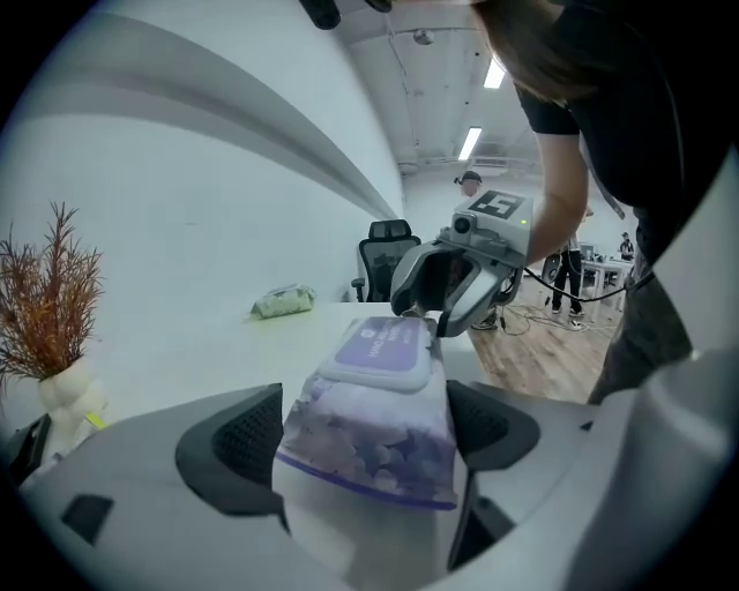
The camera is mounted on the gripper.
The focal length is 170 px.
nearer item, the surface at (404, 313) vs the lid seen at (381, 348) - the lid seen at (381, 348)
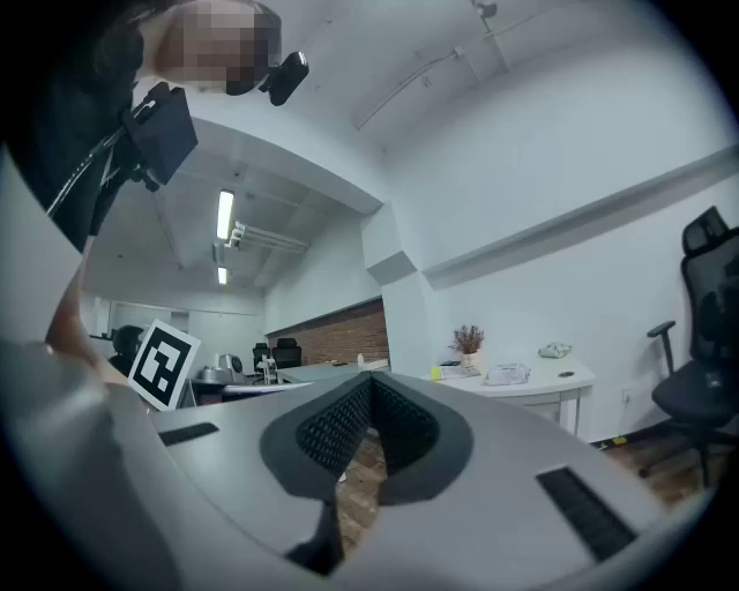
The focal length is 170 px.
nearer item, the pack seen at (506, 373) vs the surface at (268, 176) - the pack seen at (506, 373)
